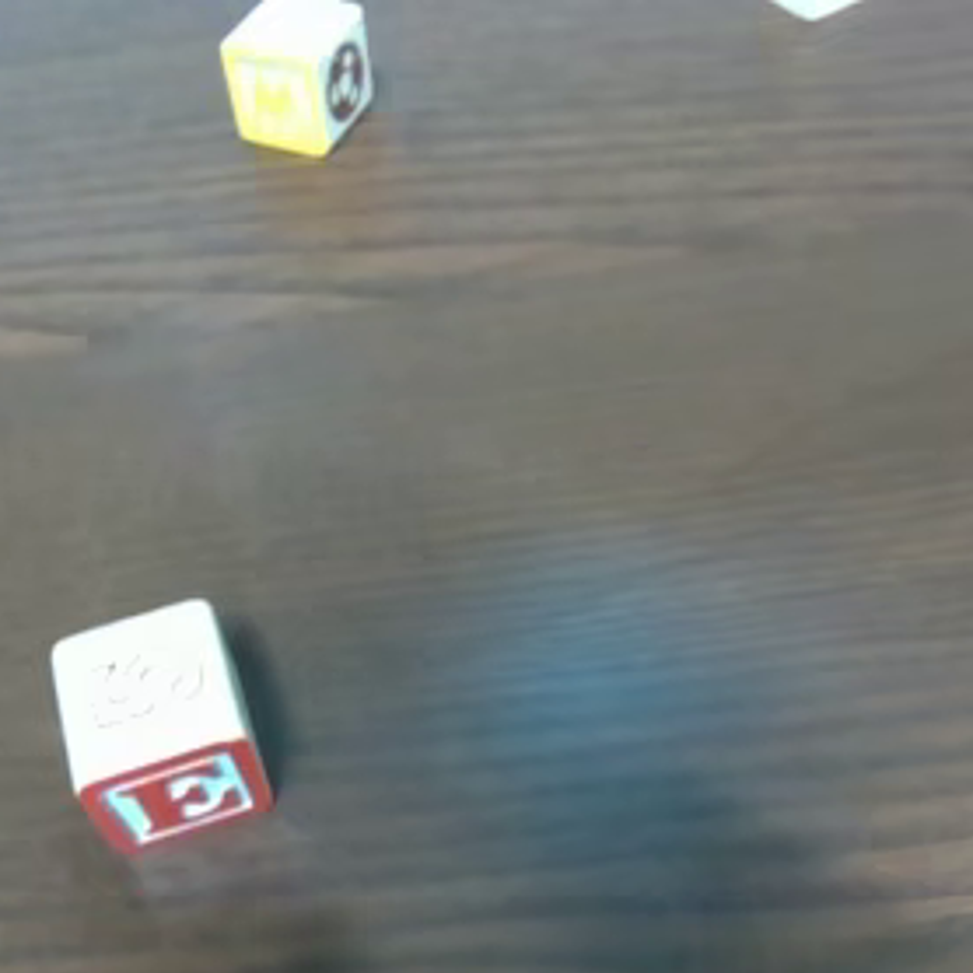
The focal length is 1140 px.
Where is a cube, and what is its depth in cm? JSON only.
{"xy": [309, 75], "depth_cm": 30.9}
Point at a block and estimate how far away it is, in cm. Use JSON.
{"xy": [162, 750], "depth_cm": 18.7}
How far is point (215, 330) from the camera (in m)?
0.29
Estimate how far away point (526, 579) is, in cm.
24.1
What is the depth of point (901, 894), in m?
0.20
